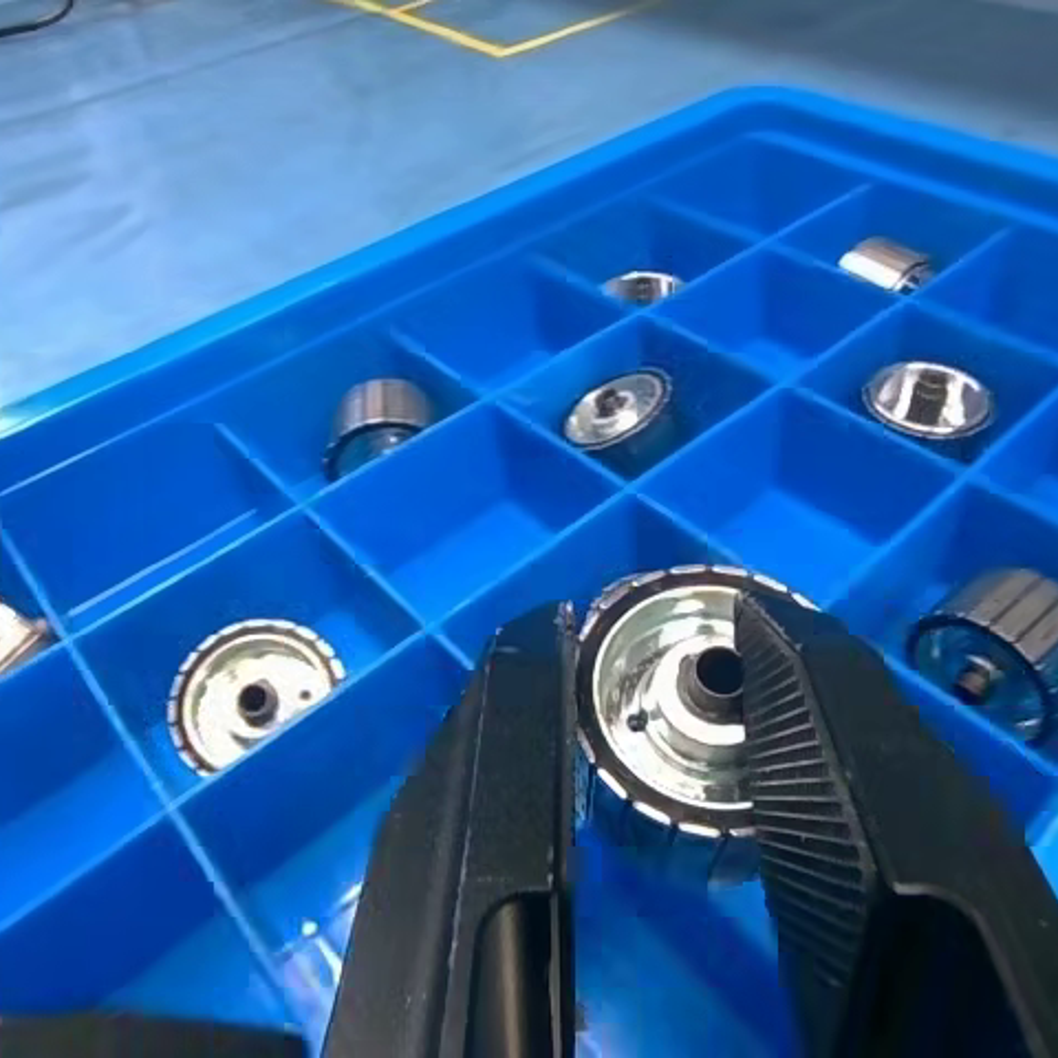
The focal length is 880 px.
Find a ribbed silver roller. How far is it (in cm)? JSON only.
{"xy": [662, 666], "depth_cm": 10.0}
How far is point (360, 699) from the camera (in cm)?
16.6
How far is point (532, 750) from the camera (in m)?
0.070
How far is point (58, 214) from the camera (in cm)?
44.6
